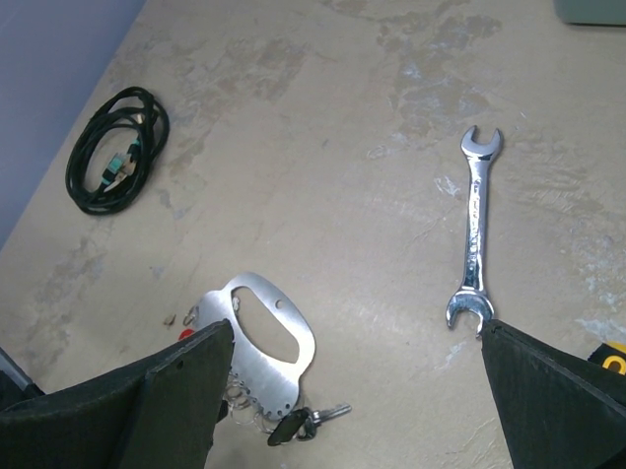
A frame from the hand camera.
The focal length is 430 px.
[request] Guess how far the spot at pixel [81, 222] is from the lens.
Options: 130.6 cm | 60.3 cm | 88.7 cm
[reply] 60.3 cm
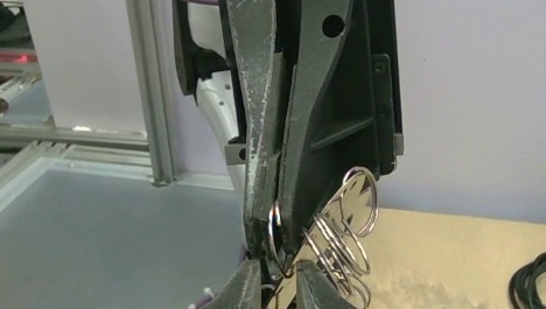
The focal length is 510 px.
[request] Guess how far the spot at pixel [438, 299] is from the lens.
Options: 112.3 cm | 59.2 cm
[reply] 59.2 cm
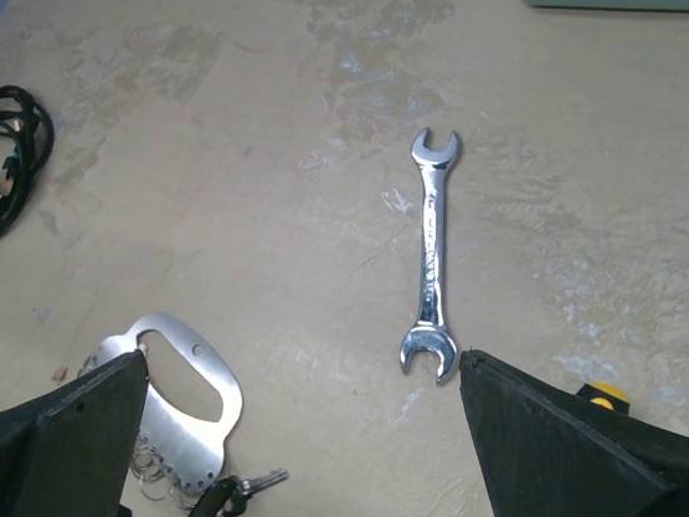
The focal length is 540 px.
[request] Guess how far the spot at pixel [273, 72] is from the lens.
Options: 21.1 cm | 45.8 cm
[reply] 45.8 cm
